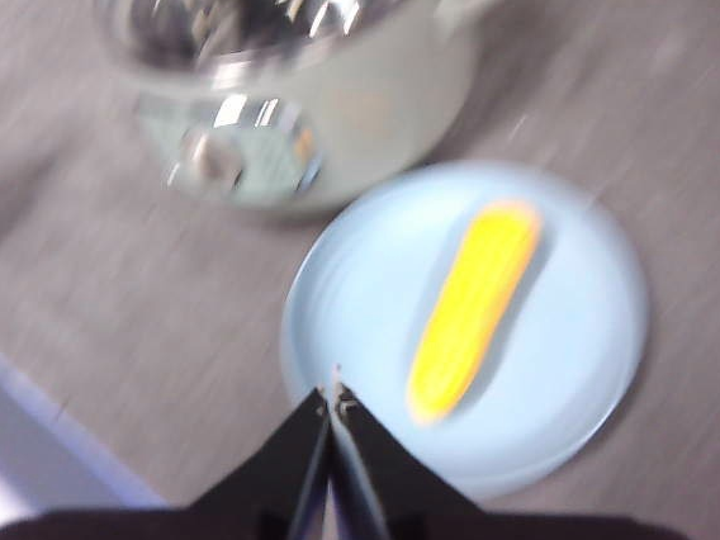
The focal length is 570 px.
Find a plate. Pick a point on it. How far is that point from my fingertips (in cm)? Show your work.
Where the fingertips would meet: pixel (331, 400), depth ≈ 13.4 cm
Plate: pixel (576, 317), depth ≈ 33.5 cm
Forward = object depth − fingertip depth = 33.5 − 13.4 = 20.1 cm
Right of the fingertips ≈ 14.3 cm
Down from the fingertips ≈ -1.0 cm
Straight-line distance = √(forward² + right² + down²) = √(20.1² + 14.3² + (-1.0)²) = 24.7 cm
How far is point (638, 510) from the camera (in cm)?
28.2
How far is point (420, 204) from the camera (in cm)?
39.0
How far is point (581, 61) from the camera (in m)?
0.44
